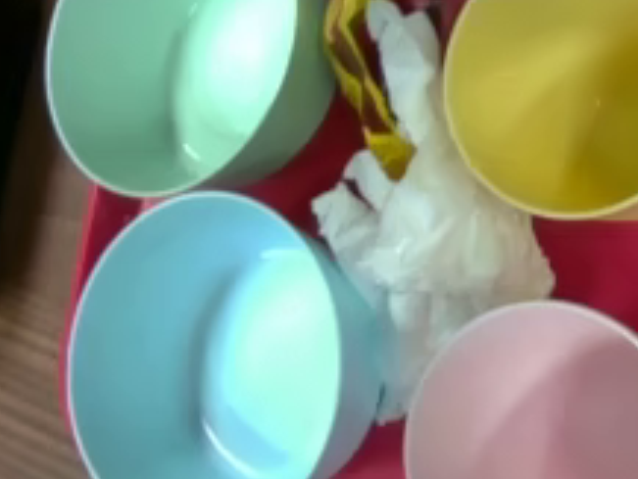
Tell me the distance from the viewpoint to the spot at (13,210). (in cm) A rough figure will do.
I'd estimate 48cm.
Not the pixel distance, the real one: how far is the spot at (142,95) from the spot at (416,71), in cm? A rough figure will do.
It comes to 17cm.
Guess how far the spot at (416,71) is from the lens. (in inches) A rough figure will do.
Roughly 11in from the viewpoint.
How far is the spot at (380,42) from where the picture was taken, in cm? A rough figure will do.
I'd say 28cm.
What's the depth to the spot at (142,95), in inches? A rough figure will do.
Somewhere near 16in.
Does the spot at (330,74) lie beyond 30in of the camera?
Nope.
